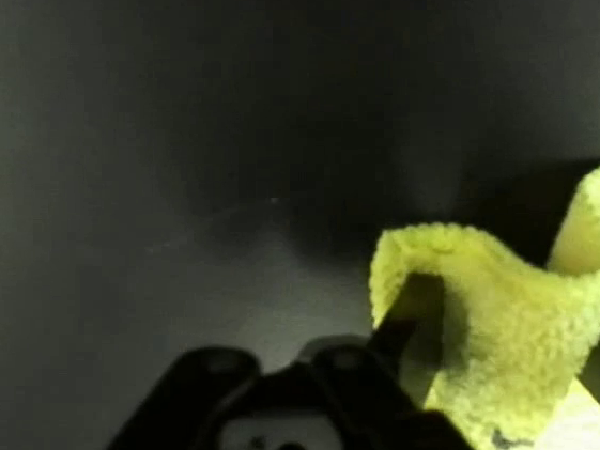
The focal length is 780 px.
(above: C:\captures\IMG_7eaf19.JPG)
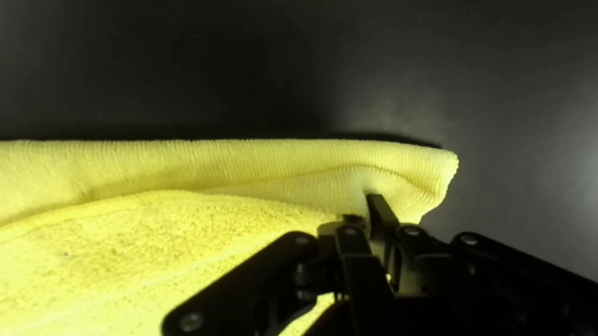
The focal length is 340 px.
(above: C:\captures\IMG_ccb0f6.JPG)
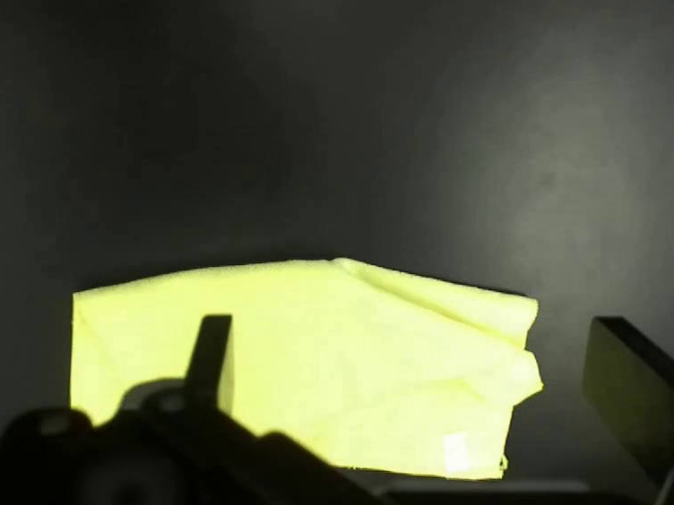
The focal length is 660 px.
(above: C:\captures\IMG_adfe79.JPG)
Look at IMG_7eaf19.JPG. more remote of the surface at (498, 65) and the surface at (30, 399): the surface at (30, 399)
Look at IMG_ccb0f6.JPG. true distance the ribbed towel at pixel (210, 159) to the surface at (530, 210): 20 cm
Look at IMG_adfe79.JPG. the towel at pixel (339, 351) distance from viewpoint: 53 cm
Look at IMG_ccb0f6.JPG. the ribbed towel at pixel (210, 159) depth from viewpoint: 16 cm
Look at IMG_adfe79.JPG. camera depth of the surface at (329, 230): 51 cm
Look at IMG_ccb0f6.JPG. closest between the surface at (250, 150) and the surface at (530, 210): the surface at (250, 150)
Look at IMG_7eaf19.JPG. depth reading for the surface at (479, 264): 15 cm
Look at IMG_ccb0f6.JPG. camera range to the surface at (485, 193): 20 cm
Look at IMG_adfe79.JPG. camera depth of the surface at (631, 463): 61 cm
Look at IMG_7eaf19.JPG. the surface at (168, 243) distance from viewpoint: 16 cm
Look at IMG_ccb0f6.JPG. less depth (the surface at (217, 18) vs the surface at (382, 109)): the surface at (217, 18)
